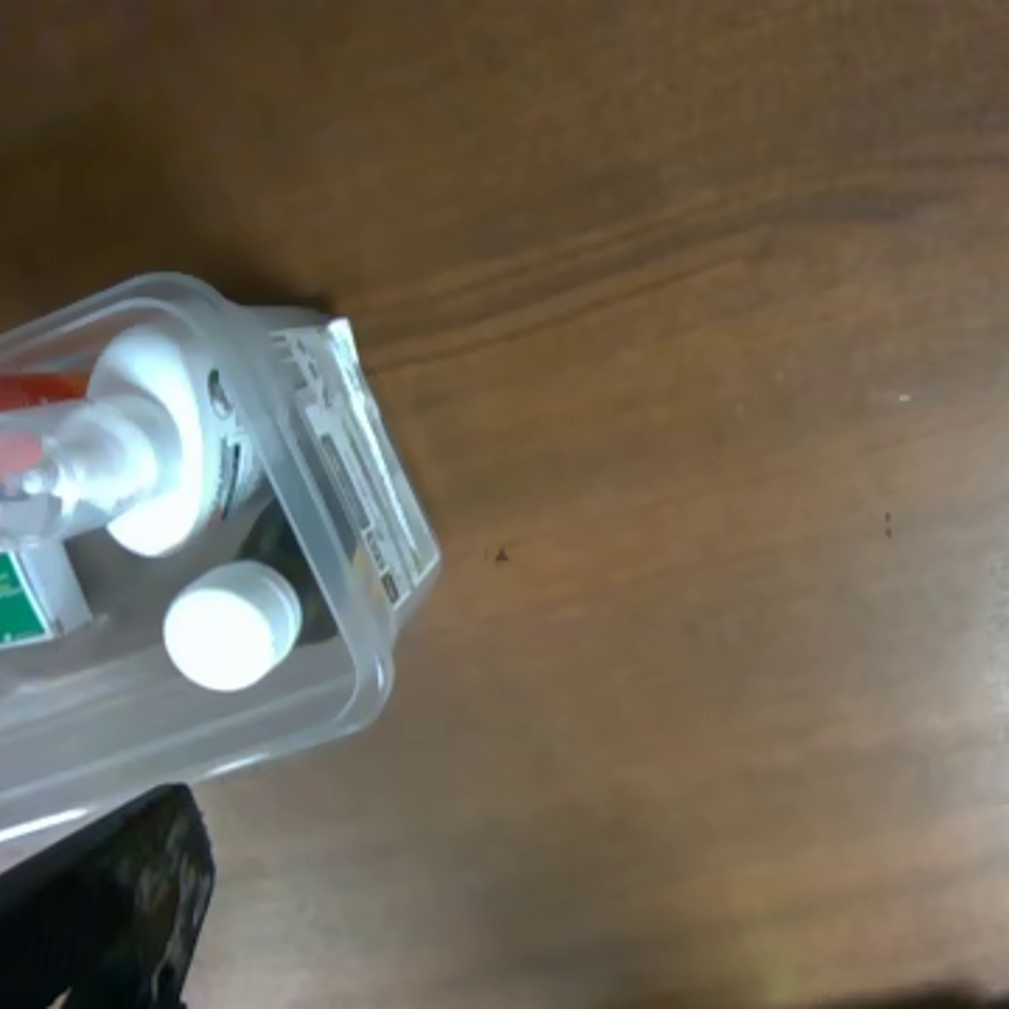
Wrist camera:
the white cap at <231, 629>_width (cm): 3.5
